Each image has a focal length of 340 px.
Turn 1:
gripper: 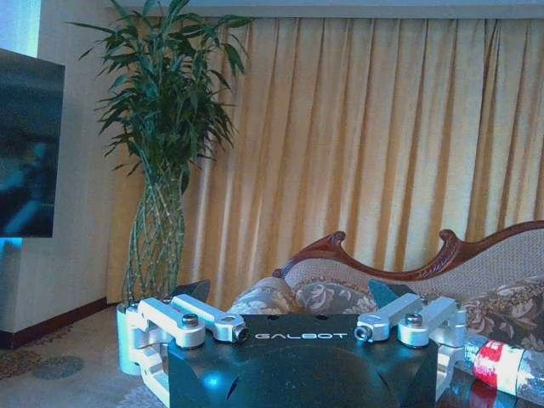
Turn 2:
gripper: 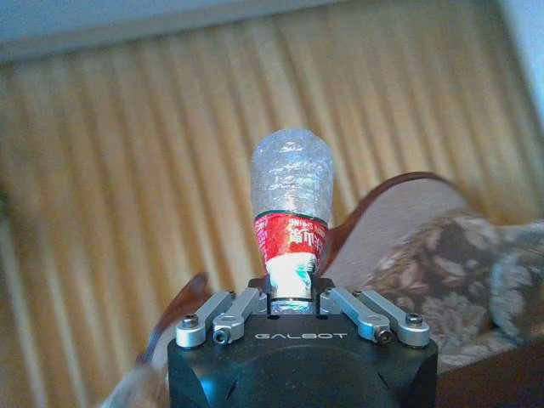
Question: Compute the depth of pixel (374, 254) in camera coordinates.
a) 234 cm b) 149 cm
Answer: b)

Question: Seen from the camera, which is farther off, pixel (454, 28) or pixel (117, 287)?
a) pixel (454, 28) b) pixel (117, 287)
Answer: a)

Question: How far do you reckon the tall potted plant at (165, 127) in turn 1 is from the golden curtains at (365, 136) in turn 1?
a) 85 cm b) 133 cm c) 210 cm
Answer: b)

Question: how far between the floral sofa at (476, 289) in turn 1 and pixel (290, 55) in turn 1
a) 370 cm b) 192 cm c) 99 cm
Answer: b)

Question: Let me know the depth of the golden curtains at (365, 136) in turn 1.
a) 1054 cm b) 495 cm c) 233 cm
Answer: c)

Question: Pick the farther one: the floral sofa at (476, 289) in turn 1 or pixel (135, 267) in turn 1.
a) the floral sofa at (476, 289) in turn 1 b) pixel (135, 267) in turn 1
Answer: b)

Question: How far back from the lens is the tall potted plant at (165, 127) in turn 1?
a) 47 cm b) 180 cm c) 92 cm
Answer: b)

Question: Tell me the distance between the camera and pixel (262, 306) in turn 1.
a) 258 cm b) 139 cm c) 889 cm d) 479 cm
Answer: b)

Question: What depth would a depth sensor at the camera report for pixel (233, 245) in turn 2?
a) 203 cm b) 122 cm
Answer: a)

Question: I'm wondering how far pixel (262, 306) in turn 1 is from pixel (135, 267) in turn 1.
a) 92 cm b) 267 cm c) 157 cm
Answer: a)

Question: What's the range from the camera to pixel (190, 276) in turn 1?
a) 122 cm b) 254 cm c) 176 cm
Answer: b)

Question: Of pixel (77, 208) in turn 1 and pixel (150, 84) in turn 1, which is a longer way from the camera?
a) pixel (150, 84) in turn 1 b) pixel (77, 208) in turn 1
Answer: b)

